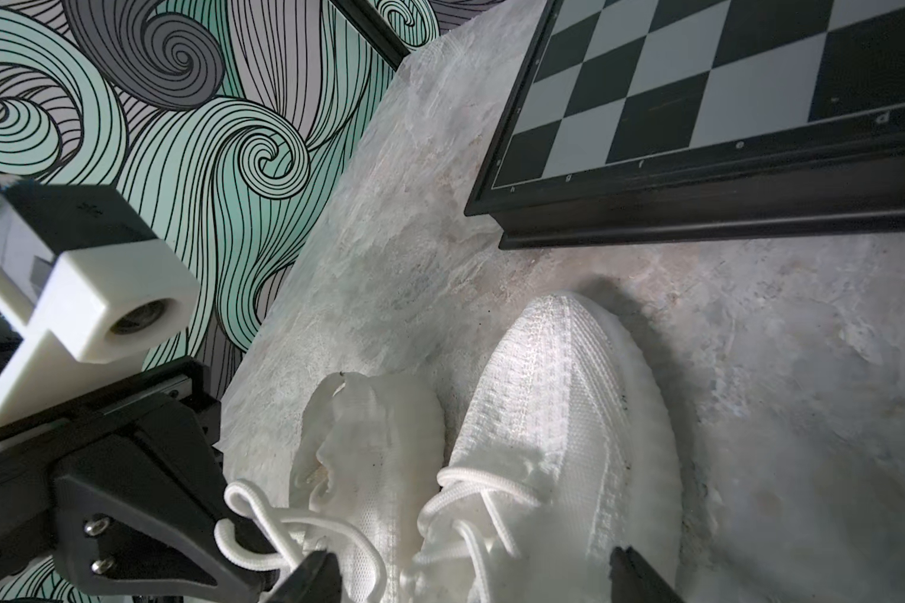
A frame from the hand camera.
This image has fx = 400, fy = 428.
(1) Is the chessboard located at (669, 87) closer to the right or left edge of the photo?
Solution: right
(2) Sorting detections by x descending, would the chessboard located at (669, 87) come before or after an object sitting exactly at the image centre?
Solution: before
